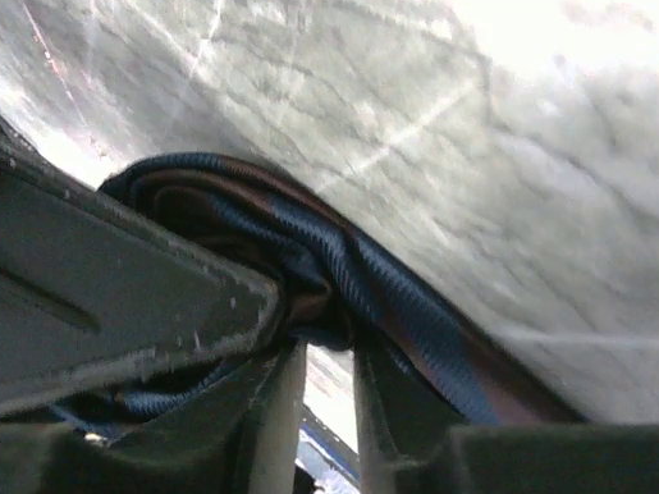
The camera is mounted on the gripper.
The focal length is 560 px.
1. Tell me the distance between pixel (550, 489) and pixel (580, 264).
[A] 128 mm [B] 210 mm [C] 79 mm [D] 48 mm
D
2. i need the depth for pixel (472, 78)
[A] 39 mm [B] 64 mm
B
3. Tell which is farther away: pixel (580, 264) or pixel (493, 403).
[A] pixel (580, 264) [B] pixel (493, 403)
B
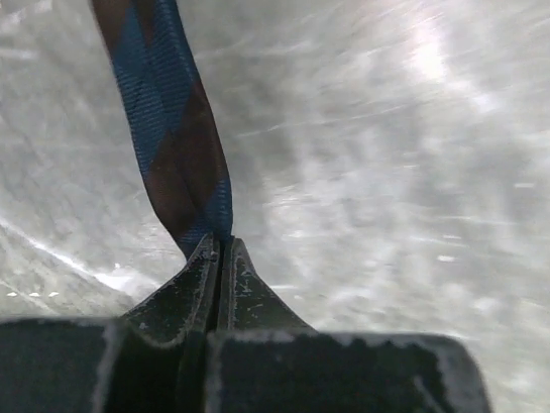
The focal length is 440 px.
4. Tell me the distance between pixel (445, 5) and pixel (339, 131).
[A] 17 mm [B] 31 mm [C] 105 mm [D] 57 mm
D
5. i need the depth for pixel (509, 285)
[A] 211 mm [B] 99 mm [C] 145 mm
A
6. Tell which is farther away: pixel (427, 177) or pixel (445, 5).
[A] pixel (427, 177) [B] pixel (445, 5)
A
